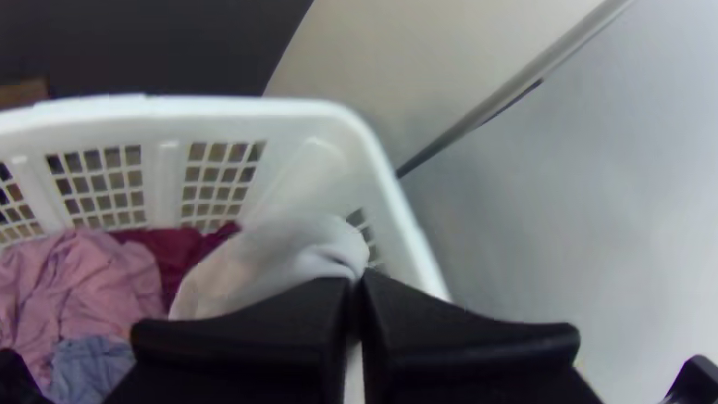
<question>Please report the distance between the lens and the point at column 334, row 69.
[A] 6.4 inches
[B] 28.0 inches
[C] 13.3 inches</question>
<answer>[B] 28.0 inches</answer>
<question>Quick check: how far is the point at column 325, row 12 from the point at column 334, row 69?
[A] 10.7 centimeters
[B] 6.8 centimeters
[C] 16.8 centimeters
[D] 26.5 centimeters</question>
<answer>[C] 16.8 centimeters</answer>
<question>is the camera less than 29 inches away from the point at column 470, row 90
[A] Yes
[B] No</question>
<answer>[A] Yes</answer>
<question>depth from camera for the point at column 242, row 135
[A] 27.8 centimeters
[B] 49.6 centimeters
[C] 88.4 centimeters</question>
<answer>[A] 27.8 centimeters</answer>
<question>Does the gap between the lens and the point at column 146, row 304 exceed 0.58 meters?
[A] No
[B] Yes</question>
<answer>[A] No</answer>
